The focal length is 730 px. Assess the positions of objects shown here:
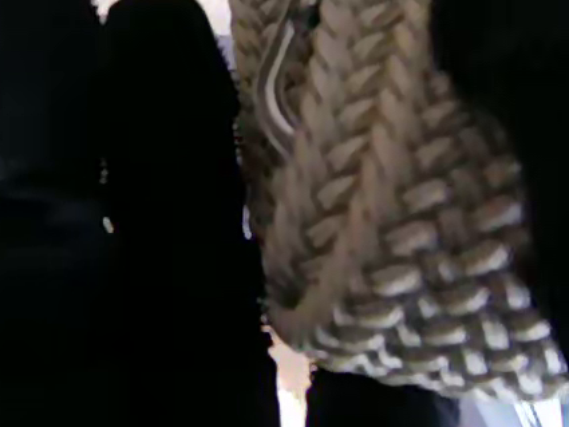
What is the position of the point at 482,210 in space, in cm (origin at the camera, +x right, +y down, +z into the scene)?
(2.3, -0.1, 9.0)

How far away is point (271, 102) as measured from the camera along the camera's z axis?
105mm

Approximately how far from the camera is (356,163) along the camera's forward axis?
0.306 ft

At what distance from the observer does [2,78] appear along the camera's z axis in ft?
0.283

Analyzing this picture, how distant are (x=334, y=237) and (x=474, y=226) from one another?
0.055 feet

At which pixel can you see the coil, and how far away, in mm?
(386,157), 91 mm

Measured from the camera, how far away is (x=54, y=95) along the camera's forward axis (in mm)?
88

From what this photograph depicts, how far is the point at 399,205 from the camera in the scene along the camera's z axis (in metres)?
0.091

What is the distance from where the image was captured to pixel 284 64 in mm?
106

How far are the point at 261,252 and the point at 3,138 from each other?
0.038 metres

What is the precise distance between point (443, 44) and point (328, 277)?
1.25 inches

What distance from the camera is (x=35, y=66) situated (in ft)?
0.286

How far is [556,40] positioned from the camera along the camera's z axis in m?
0.070

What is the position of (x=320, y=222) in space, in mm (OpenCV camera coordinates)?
(4, 1, 96)
